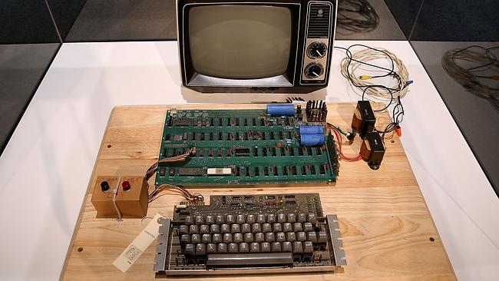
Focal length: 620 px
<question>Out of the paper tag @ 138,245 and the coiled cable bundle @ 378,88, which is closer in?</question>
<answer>That would be the paper tag.</answer>
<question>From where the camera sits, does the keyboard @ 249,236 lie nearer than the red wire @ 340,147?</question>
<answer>yes</answer>
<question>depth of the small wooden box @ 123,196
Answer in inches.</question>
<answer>The depth is 47.5 in.</answer>
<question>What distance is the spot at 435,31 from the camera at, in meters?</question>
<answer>I'd say 1.700 m.</answer>
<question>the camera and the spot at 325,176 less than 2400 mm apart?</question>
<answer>yes</answer>
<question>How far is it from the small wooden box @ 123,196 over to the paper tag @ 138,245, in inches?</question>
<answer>Estimated: 3.9 in.</answer>
